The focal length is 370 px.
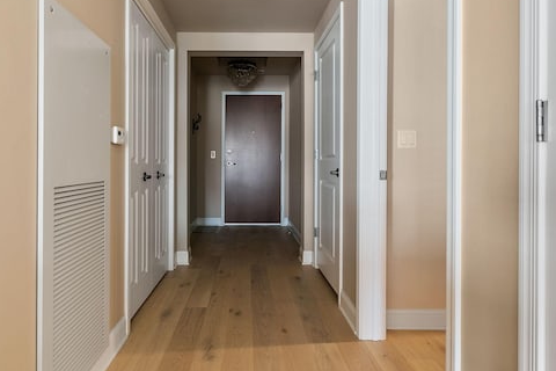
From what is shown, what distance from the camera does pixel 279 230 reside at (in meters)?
5.44

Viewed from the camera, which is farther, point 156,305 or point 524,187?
point 156,305

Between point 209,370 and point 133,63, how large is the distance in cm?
170

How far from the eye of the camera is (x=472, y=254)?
42.2 inches

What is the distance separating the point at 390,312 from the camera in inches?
87.1

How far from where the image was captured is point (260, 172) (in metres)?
5.77

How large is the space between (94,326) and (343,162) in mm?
1690

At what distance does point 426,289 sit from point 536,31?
1716 mm

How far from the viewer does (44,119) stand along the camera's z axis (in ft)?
3.84

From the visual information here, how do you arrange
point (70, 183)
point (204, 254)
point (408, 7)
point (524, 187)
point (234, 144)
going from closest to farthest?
point (524, 187)
point (70, 183)
point (408, 7)
point (204, 254)
point (234, 144)

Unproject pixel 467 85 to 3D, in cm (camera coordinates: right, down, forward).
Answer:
(54, -29, 108)

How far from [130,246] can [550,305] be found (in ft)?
6.30

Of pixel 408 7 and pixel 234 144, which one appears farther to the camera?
pixel 234 144

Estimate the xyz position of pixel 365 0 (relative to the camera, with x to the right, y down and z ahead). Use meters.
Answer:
(0.48, -1.02, 2.03)

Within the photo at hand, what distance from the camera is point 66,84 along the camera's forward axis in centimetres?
131

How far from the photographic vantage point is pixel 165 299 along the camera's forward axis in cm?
262

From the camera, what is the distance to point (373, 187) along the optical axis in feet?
6.66

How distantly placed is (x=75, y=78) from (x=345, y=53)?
1.65m

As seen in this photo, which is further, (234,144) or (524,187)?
(234,144)

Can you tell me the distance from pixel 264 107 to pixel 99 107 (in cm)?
426

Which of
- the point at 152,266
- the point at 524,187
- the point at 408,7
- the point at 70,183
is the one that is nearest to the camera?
the point at 524,187

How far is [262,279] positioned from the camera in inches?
122

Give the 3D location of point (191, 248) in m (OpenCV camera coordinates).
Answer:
(-0.98, 0.71, 4.22)
